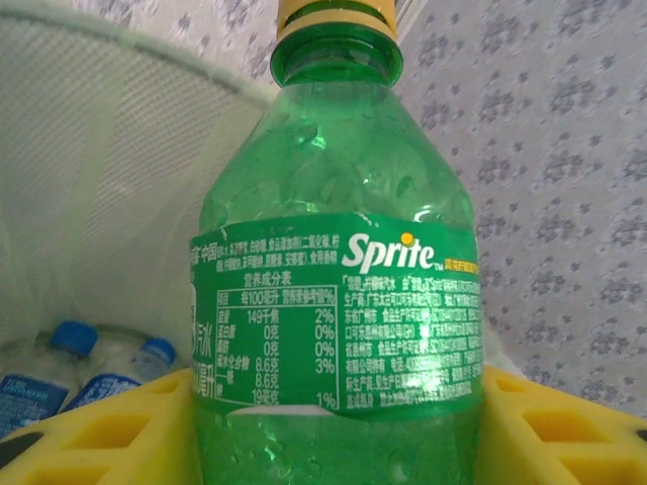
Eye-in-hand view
How far away does the surface at (409, 368) sit from the point where this was shot? Report lengths in m.
=> approximately 0.062 metres
distance camera the surface at (182, 384)
Report lengths in m.
=> approximately 0.082 metres
Is the surface at (22, 113) in front of the surface at (385, 99), as seen from the camera?
=> nope
For the log: distance between the surface at (409, 368) and the surface at (385, 99)? Report lengths in m.
=> approximately 0.055 metres
camera to the surface at (447, 369) distance pls
Report lengths in m.
=> approximately 0.066 metres
